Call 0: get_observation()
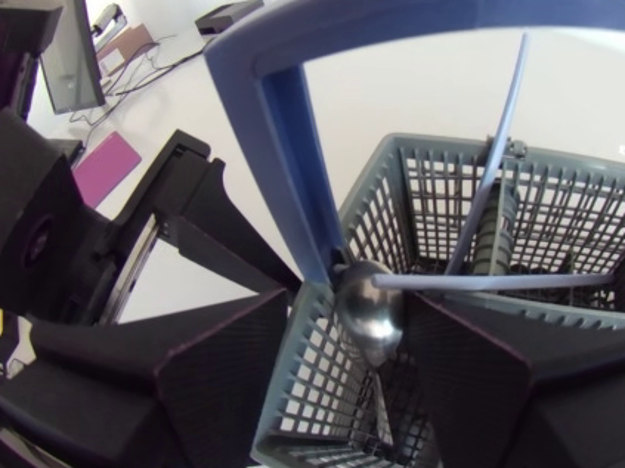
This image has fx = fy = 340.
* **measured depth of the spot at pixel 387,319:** 11 cm
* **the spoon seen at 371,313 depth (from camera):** 11 cm
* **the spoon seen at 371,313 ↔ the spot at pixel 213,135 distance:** 41 cm
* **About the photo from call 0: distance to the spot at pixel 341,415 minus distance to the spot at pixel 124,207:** 5 cm
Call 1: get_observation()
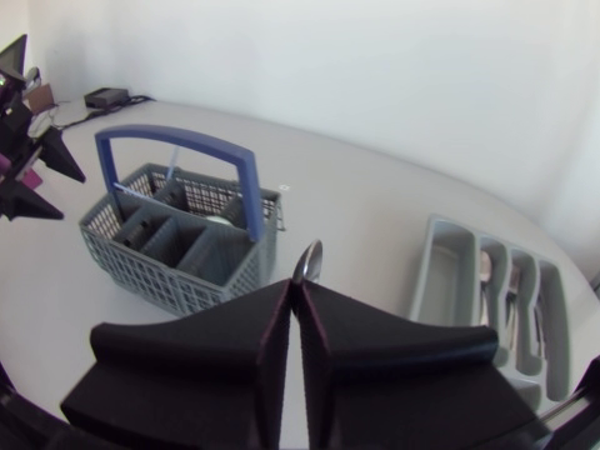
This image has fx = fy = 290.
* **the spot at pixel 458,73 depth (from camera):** 50 cm
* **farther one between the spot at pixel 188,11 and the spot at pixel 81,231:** the spot at pixel 188,11
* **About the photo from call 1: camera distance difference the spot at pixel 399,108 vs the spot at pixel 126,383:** 58 cm
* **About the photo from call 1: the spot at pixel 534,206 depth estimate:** 57 cm
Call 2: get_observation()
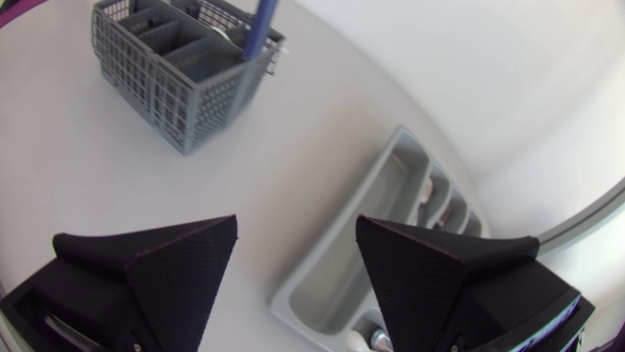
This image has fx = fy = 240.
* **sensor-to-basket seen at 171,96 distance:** 19 cm
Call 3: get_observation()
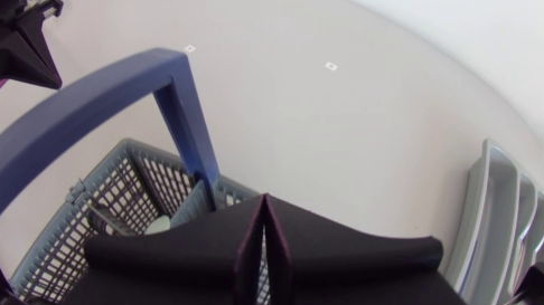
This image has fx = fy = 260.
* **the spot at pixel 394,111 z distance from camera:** 35 cm
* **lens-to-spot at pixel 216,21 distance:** 43 cm
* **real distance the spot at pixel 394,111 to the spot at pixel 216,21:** 35 cm
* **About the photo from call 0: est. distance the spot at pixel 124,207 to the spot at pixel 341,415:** 15 cm
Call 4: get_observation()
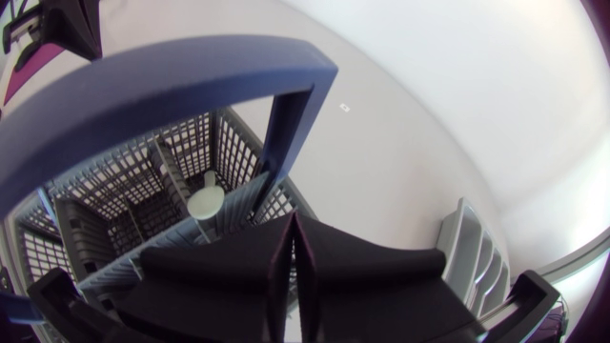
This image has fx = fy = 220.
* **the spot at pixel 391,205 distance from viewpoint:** 31 cm
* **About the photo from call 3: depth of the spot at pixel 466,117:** 37 cm
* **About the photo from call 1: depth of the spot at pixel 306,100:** 71 cm
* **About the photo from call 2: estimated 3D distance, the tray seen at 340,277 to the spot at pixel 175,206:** 21 cm
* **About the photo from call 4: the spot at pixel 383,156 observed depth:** 36 cm
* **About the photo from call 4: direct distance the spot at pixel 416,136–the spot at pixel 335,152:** 23 cm
